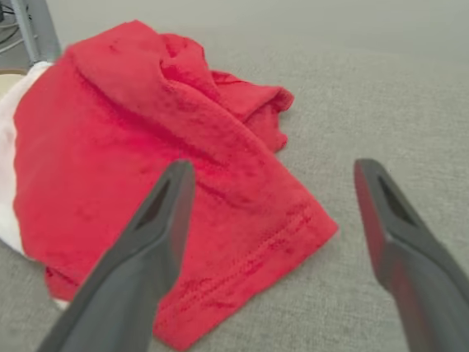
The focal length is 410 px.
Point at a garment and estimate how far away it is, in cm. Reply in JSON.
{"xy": [128, 110], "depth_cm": 21.0}
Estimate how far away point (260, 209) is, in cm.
19.3
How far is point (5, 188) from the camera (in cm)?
21.8
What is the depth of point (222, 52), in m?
0.395
